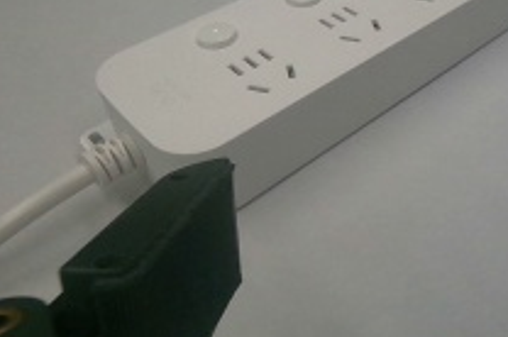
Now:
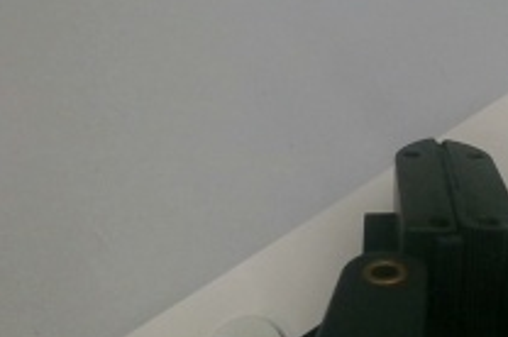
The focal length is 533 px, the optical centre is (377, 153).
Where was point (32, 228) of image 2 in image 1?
[173, 24]
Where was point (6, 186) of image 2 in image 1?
[153, 13]
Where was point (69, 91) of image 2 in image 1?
out of view
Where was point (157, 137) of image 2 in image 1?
out of view
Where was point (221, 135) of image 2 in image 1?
out of view
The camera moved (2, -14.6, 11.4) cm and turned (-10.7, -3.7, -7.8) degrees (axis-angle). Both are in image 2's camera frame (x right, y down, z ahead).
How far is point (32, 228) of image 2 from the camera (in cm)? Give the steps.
Same point in image 1: (173, 24)
Lens distortion: small
With the camera's turn undone = (173, 24) rotated by (10.7, 3.7, 7.8) degrees = (226, -110)
Disparity in y = -110 - 228 = -338 px
Pixels from centre = -110 - 153 = -263 px
Depth = (focal length · move down - pixels from centre · move ahead) / disparity = (533 · (-14.6) - (-263) · 11.4) / (-338) = (-7781.8 - (-2998.2)) / (-338) = -4783.6 / (-338) = 14.2 cm
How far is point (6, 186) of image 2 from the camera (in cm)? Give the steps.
Same point in image 1: (153, 13)
Lens distortion: small
With the camera's turn undone = (153, 13) rotated by (10.7, 3.7, 7.8) degrees = (206, -124)
Disparity in y = -124 - 186 = -310 px
Pixels from centre = -124 - 153 = -277 px
Depth = (focal length · move down - pixels from centre · move ahead) / disparity = (533 · (-14.6) - (-277) · 11.4) / (-310) = (-7781.8 - (-3157.8)) / (-310) = -4624 / (-310) = 14.9 cm
